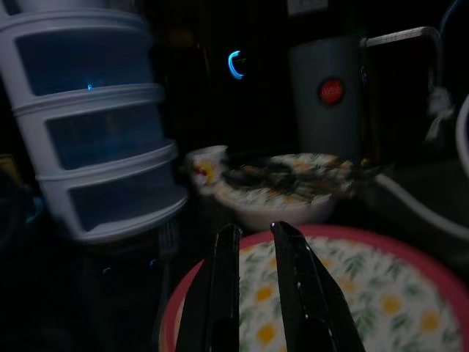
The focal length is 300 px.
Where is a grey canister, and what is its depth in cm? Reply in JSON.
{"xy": [328, 100], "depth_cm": 48.7}
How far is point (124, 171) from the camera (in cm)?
41.7
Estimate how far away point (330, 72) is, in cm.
47.7
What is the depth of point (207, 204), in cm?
50.6
